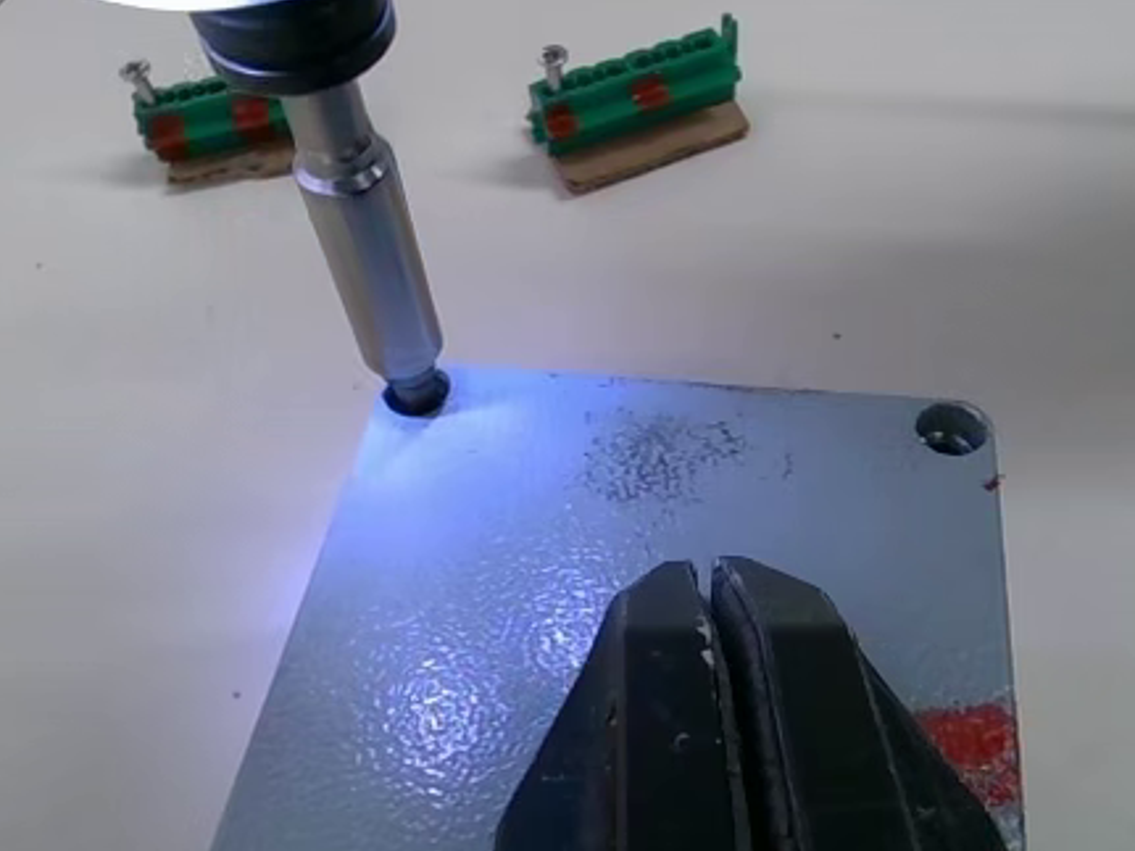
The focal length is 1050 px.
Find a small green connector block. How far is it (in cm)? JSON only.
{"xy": [672, 80], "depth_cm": 22.7}
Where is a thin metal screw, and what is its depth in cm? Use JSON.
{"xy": [135, 69], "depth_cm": 23.0}
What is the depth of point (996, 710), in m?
0.10
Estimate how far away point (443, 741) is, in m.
0.10
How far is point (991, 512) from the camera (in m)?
0.11
